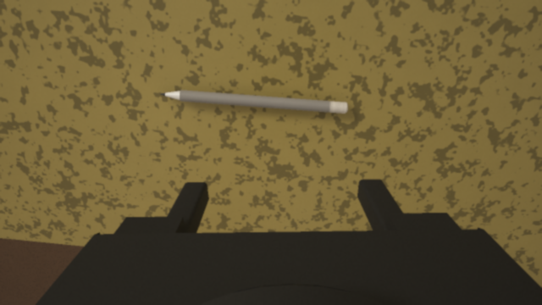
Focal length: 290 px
1. Farther one, the spot at column 156, row 141 or the spot at column 327, row 38?
The spot at column 156, row 141.
2. I need to know: is the spot at column 504, row 56 over 30 centimeters from the camera? Yes or no?
No.
3. i need the depth for the pen @ column 258, row 101
Report lengths in cm.
19.6 centimeters.
